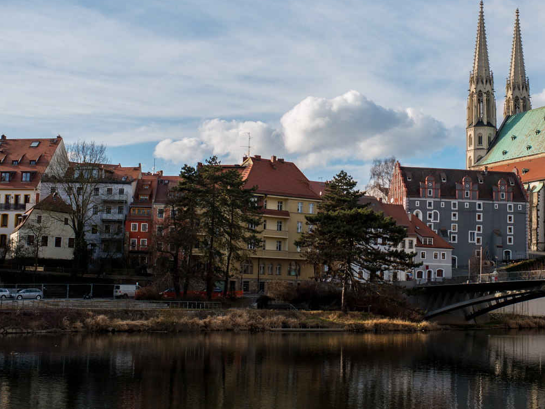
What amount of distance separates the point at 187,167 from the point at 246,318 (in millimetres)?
14883

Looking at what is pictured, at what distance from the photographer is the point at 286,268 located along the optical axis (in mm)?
74596

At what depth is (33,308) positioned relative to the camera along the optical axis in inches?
2091

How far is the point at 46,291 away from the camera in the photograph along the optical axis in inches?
2455

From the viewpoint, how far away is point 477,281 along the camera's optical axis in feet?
236

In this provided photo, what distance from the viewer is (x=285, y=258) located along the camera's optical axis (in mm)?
73625

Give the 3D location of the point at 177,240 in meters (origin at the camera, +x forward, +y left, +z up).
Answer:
(60.06, 7.69, -2.96)

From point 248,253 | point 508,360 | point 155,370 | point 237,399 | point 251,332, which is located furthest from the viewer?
point 248,253

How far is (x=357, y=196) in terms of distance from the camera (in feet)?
219

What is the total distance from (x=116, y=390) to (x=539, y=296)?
141 ft

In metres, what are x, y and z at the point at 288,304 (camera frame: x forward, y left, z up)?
(65.09, -1.44, -8.84)

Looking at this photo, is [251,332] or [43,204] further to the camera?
[43,204]

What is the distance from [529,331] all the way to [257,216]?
106 ft

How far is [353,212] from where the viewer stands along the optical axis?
61625 millimetres

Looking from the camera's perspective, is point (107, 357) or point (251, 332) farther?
point (251, 332)

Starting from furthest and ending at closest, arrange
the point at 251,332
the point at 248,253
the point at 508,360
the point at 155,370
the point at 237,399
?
the point at 248,253 → the point at 251,332 → the point at 508,360 → the point at 155,370 → the point at 237,399

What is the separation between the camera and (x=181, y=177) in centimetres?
6332

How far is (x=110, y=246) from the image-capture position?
254ft

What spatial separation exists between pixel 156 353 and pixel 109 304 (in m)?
16.4

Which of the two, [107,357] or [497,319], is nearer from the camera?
[107,357]

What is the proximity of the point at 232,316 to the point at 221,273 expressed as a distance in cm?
534

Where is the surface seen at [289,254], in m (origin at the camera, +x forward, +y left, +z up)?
(73.52, -1.74, -5.05)

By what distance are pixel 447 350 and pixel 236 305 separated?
19.5 m
